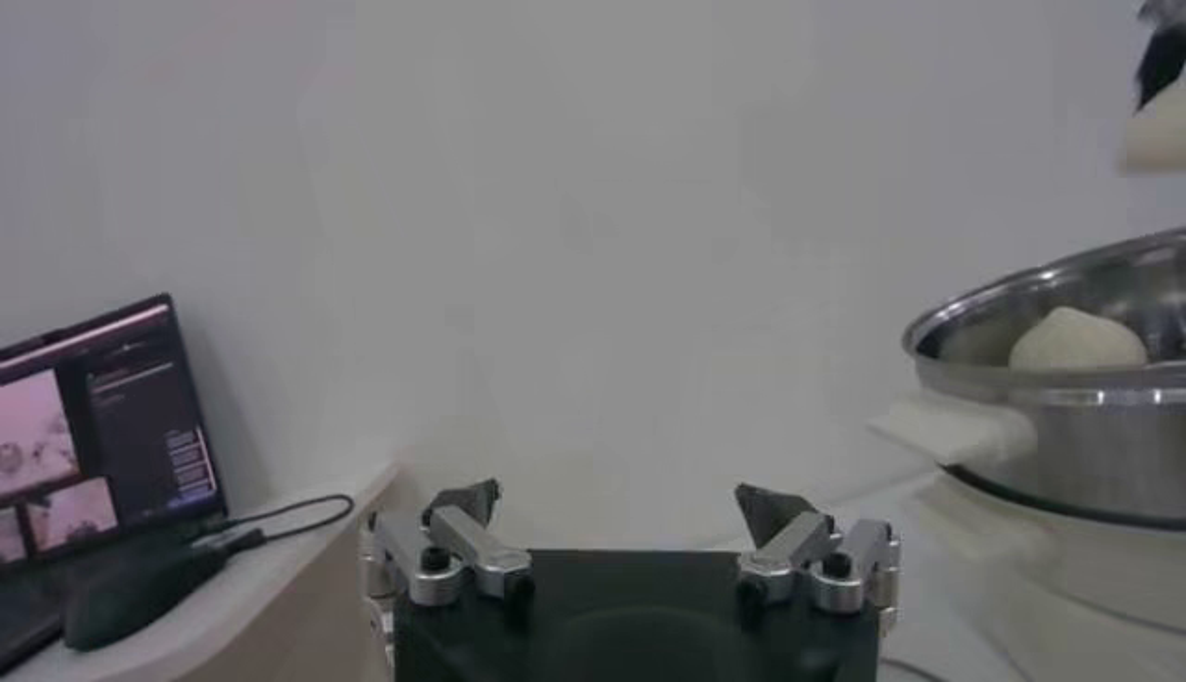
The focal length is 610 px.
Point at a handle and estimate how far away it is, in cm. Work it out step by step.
Position in the image: (953, 429)
Edge pixels: (881, 416), (1033, 449)
Size in the image = √((1033 − 881)² + (449 − 416)²) = 156 px
Physical size ≈ 8.1 cm
Distance from the camera = focal length × physical size / size in the image = 610 × 8.1 / 156 = 31.7 cm
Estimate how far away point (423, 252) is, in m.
0.674
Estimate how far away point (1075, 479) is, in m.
0.286
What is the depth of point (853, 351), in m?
0.653
